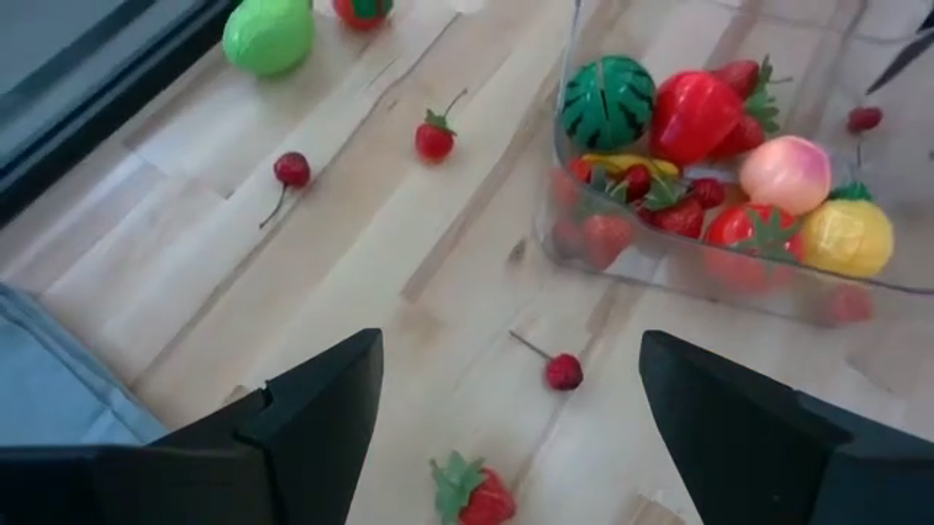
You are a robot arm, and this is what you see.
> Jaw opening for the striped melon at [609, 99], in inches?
Best guess: 2.2 in.
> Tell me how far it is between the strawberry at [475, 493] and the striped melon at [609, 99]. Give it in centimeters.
About 24.0 cm apart.
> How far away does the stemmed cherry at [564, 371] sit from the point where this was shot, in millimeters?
Maybe 274 mm.
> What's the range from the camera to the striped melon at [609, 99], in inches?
It's 11.4 in away.
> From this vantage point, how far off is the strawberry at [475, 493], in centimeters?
Roughly 24.2 cm from the viewpoint.
